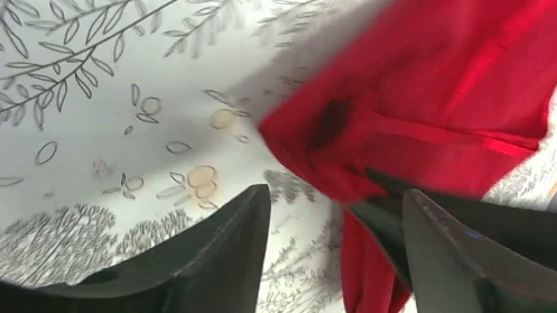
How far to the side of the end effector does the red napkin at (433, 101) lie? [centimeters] right 5
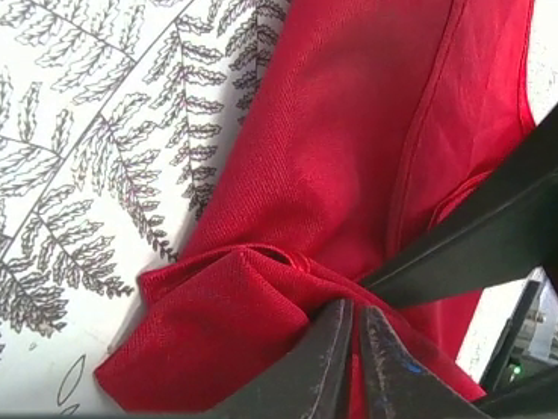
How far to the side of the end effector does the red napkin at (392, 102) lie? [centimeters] right 1
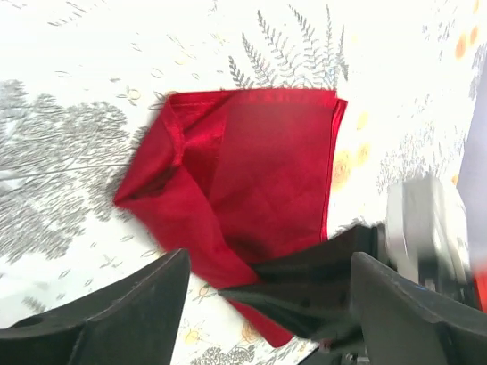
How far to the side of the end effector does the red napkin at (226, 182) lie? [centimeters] left 3
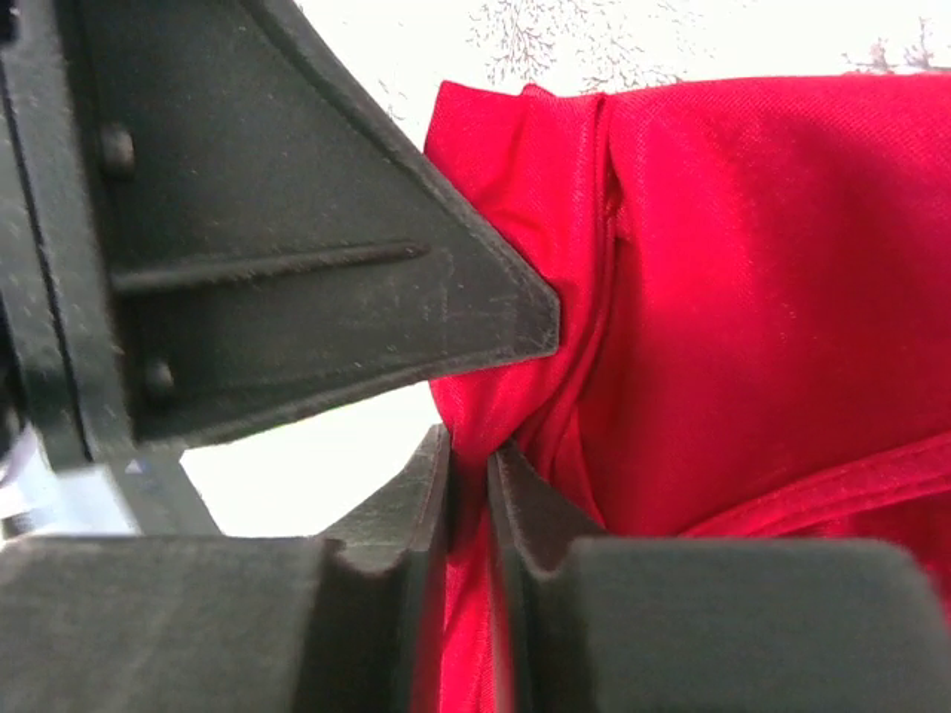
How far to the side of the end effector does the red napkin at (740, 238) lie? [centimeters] right 5
